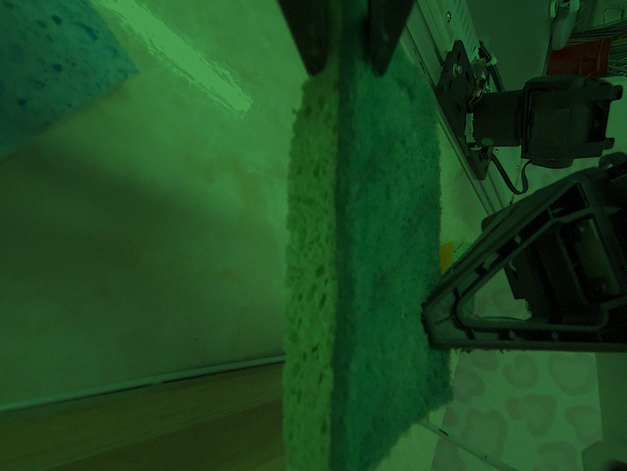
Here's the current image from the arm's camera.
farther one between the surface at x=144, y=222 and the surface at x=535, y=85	The surface at x=535, y=85.
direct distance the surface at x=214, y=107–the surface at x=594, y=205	0.183 meters.
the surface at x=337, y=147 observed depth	0.080 meters.
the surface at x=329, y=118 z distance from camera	0.082 meters.
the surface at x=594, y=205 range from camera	0.115 meters.
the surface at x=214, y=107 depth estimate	0.191 meters.
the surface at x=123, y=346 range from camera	0.174 meters.
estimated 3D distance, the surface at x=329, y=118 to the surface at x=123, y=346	0.154 meters.
